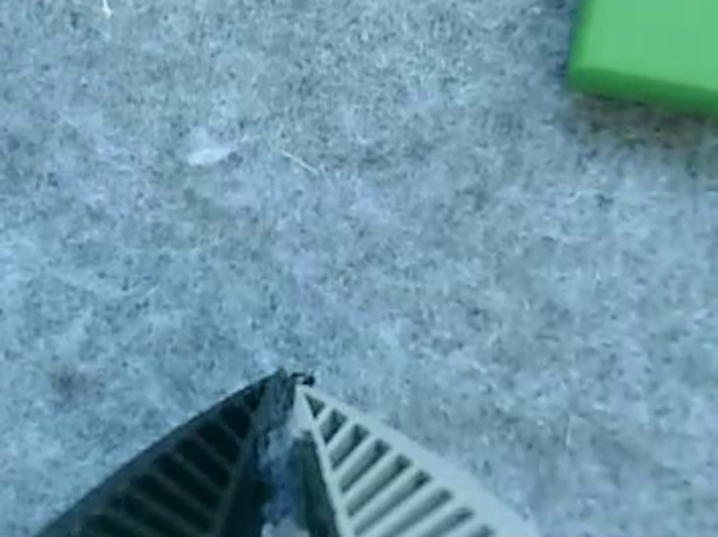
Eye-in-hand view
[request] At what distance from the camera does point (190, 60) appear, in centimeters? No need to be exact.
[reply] 14 cm
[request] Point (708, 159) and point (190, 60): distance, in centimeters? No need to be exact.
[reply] 8 cm
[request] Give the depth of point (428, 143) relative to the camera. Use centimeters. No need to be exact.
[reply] 13 cm
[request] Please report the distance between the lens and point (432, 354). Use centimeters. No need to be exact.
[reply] 13 cm
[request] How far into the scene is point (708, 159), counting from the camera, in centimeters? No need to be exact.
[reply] 13 cm
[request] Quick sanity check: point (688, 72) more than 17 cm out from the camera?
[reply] no
